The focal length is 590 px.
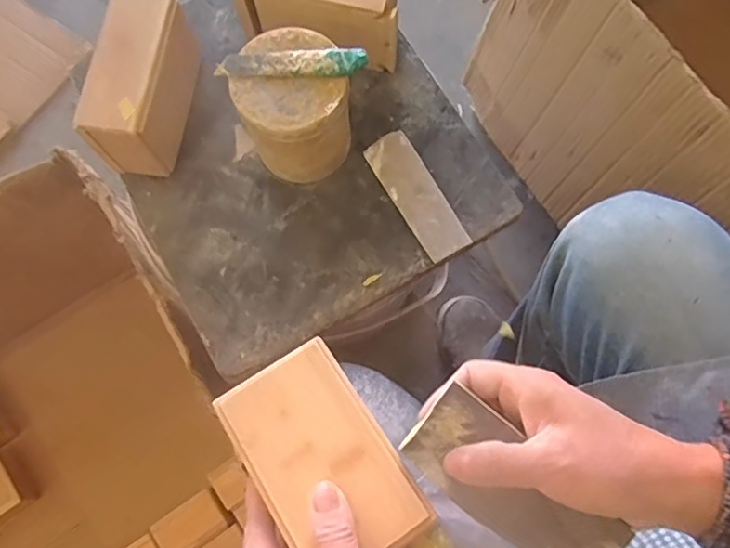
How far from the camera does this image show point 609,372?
1.365 ft

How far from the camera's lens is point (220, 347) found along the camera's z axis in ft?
1.492

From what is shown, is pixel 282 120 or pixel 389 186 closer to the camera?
pixel 282 120

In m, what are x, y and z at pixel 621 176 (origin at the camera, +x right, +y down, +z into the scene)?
(0.268, -0.101, 0.614)

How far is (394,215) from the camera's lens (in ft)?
1.574

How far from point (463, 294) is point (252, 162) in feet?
1.434

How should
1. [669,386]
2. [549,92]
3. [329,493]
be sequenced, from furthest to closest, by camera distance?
[549,92] > [669,386] > [329,493]

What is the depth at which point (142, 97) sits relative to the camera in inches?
16.92

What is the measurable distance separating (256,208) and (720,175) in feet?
1.346

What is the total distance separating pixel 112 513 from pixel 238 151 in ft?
1.645

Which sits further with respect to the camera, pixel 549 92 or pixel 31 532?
pixel 31 532

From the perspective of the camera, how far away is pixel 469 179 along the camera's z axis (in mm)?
487

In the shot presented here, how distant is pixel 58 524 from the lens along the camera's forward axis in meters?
0.795

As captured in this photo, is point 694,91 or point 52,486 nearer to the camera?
point 694,91

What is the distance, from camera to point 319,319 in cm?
45.7

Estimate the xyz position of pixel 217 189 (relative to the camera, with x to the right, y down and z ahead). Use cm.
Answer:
(-12.3, -7.1, 49.1)

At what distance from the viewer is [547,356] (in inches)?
19.04

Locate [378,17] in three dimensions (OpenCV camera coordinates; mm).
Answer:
(10, -197, 451)

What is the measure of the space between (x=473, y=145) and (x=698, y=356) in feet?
0.777

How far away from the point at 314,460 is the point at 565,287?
238mm

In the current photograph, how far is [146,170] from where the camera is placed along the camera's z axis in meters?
0.486

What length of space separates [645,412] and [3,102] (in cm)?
99.1

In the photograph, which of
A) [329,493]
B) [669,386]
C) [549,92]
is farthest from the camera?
[549,92]
